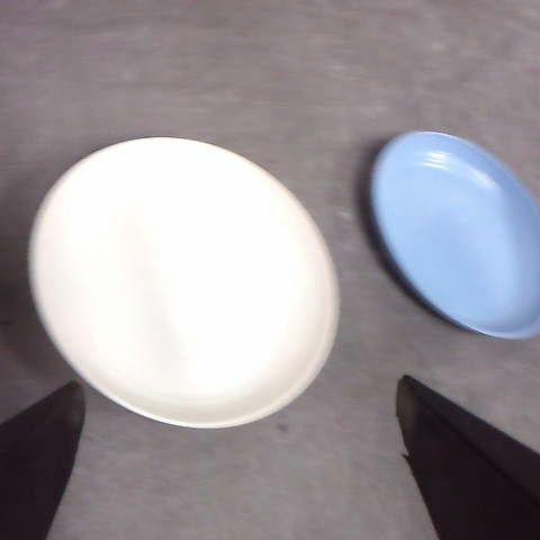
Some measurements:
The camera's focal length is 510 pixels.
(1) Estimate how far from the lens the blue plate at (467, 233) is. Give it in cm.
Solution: About 48.1 cm from the camera.
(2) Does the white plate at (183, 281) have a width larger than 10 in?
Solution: No
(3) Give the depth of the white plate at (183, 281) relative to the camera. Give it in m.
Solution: 0.357 m.
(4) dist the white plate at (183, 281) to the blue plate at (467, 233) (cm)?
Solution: approx 28.4 cm
